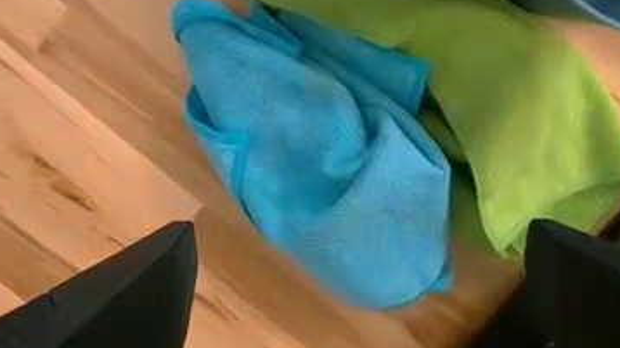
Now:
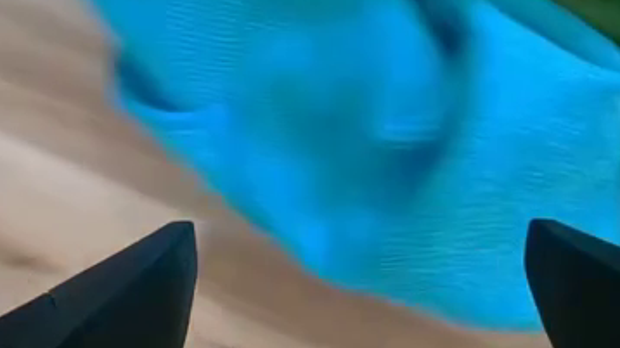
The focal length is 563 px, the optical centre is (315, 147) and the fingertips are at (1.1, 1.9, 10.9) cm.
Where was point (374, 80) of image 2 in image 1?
[328, 142]
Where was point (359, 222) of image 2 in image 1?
[299, 216]
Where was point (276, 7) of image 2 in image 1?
[288, 93]
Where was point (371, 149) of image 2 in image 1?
[316, 177]
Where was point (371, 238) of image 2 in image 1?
[304, 226]
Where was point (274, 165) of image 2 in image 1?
[261, 173]
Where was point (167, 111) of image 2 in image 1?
[212, 129]
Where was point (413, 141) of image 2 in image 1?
[339, 177]
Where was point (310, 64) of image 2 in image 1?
[297, 126]
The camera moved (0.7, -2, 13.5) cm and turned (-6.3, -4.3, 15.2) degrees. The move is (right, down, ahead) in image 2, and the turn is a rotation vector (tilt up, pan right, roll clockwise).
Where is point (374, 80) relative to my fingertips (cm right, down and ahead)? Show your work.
Match in image 1: (328, 142)
Lens distortion: small
With the camera's turn undone = (328, 142) rotated by (6.3, 4.3, -15.2) degrees = (360, 71)
Shift in x = 360 - 374 = -14 px
Pixels from centre = 360 - 315 = 45 px
Depth = (focal length * move right - pixels from centre * move ahead) / shift = (563 * 0.7 - 45 * 13.5) / (-14) = (394.1 - 607.5) / (-14) = -213.4 / (-14) = 15.2 cm
Right of the camera = (x - centre x) * depth / focal length = (374 - 315) * 15.2 / 563 = 1.6 cm
Down from the camera = (y - centre y) * depth / focal length = (80 - 147) * 15.2 / 563 = -1.8 cm
From the fingertips = (right, down, depth) - fingertips = (1.6, -1.8, 15.2) - (1.1, 1.9, 10.9) = (0.5, -3.7, 4.3) cm
Between the fingers? no
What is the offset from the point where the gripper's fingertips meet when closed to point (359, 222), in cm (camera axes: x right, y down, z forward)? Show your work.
Match in image 1: (299, 216)
Lens distortion: small
With the camera's turn undone = (299, 216) rotated by (6.3, 4.3, -15.2) degrees = (351, 151)
Shift in y = 151 - 222 = -71 px
Pixels from centre = 151 - 147 = 4 px
Depth = (focal length * move down - pixels from centre * move ahead) / shift = (563 * (-2) - 4 * 13.5) / (-71) = (-1126 - 54) / (-71) = -1180 / (-71) = 16.6 cm
Right of the camera = (x - centre x) * depth / focal length = (359 - 315) * 16.6 / 563 = 1.3 cm
Down from the camera = (y - centre y) * depth / focal length = (222 - 147) * 16.6 / 563 = 2.2 cm
From the fingertips = (right, down, depth) - fingertips = (1.3, 2.2, 16.6) - (1.1, 1.9, 10.9) = (0.2, 0.3, 5.7) cm
Between the fingers? no
